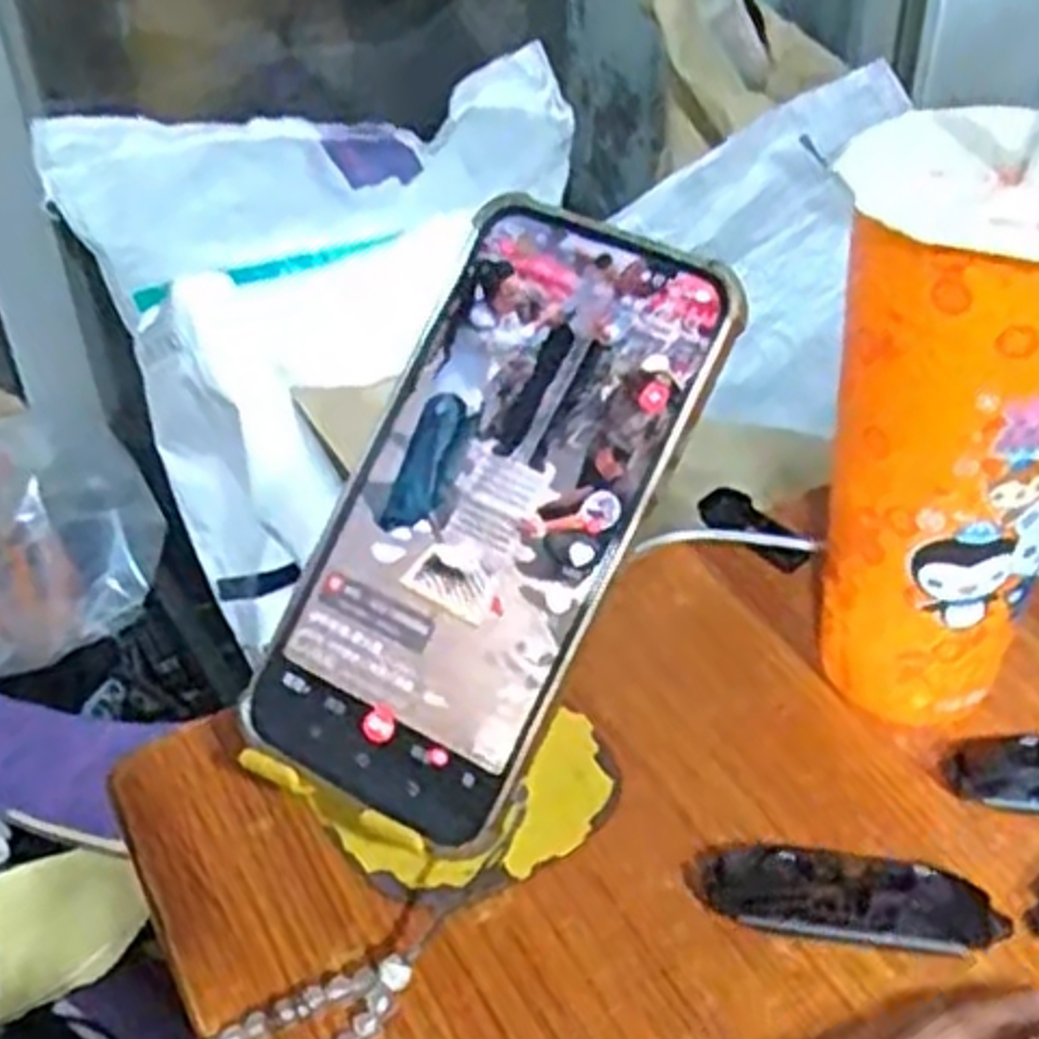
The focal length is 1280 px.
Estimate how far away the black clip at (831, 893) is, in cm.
35.9
